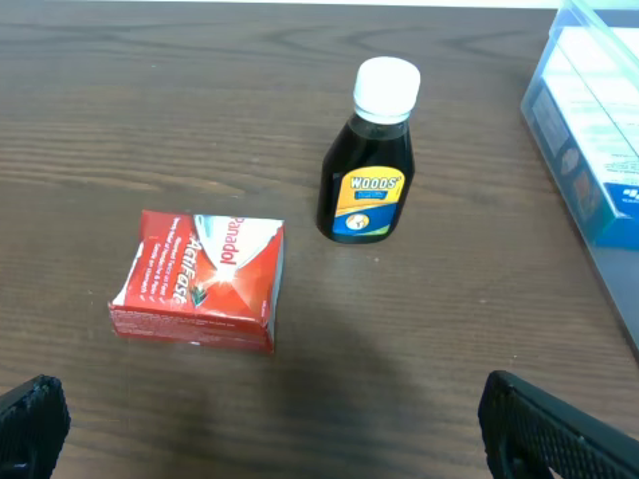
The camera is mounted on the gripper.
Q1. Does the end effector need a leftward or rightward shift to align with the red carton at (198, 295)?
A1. Left

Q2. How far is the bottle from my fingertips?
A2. ~0.168 metres

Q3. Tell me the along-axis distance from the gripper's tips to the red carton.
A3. ~0.114 metres

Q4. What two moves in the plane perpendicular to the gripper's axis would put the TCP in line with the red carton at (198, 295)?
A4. 0.032 metres to the left / 0.048 metres down

